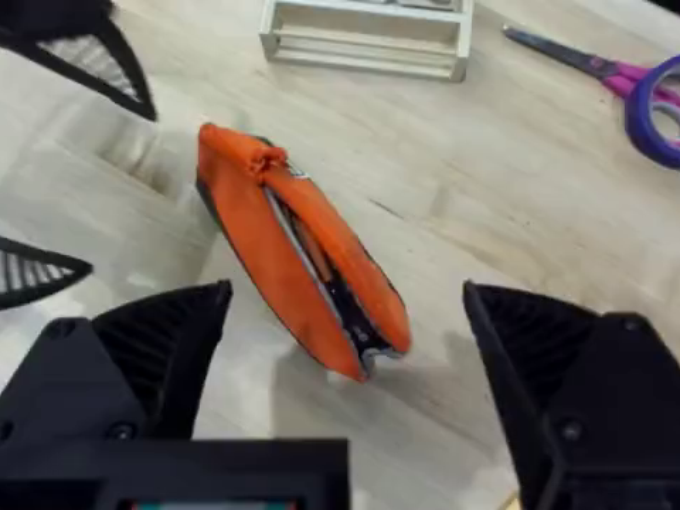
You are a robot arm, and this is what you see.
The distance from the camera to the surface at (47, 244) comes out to 452 millimetres.
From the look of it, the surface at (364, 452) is 413 millimetres from the camera.
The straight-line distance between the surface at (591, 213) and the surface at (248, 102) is 325 millimetres.
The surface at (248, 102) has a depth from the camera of 481 millimetres.
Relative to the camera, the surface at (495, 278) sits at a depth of 442 millimetres.
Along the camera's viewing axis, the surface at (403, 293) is 440 millimetres out.
